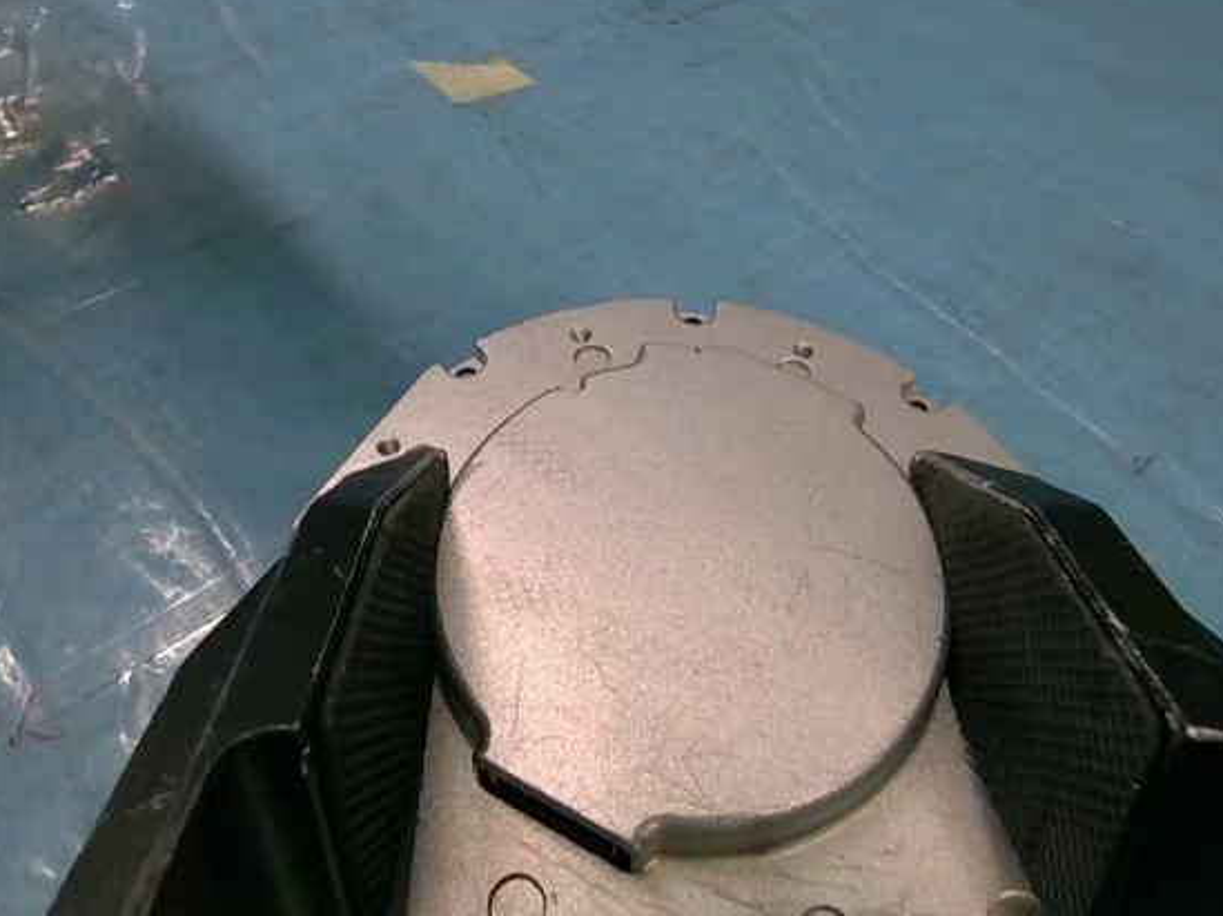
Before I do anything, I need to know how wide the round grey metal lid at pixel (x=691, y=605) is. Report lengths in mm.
52
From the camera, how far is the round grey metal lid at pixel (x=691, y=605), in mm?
90
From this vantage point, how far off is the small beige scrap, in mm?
249
